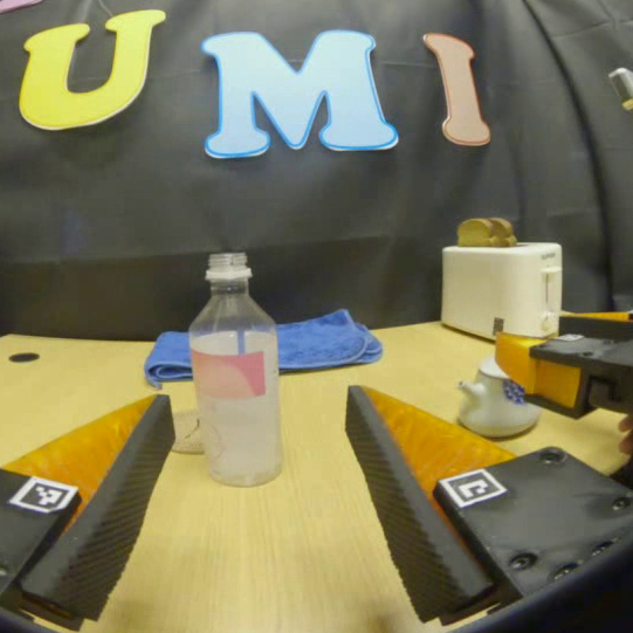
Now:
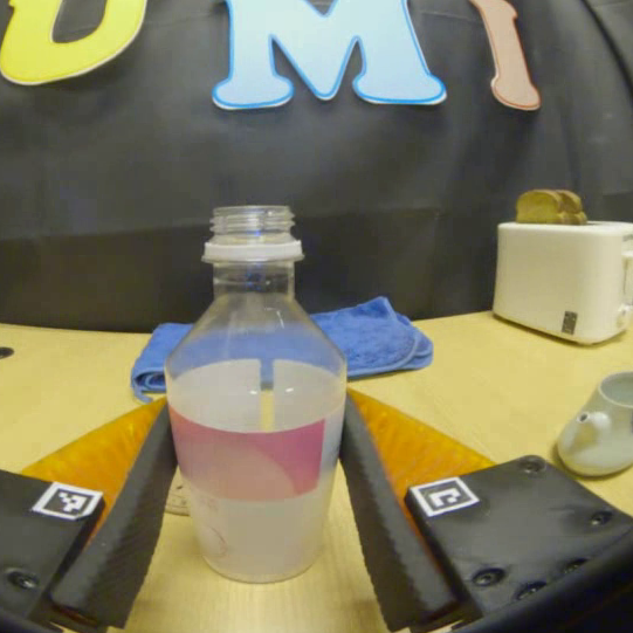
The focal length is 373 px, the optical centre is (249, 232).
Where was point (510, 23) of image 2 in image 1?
[466, 65]
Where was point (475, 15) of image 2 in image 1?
[433, 61]
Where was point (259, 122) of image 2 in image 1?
[242, 167]
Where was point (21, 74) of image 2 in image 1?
[41, 119]
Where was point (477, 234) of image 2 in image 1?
[429, 256]
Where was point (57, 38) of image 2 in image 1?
[72, 87]
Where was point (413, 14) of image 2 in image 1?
[375, 66]
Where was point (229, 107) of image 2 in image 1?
[218, 156]
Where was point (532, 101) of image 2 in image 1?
[482, 137]
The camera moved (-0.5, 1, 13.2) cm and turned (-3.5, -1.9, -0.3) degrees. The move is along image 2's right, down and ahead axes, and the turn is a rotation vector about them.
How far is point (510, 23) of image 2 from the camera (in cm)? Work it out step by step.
Same point in image 1: (466, 65)
Lens distortion: too large to triangulate
Depth ≈ 53.4 cm
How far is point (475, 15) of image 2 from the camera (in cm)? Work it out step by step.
Same point in image 1: (433, 61)
Lens distortion: too large to triangulate
Depth ≈ 52.9 cm
